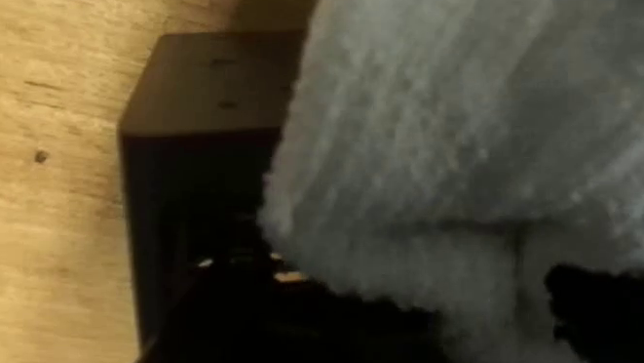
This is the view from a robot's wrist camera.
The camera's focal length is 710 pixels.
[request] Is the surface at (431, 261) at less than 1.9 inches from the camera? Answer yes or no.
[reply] no
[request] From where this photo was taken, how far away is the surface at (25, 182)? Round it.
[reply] It's roughly 25 centimetres from the lens.
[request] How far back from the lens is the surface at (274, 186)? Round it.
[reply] 12 centimetres from the camera.
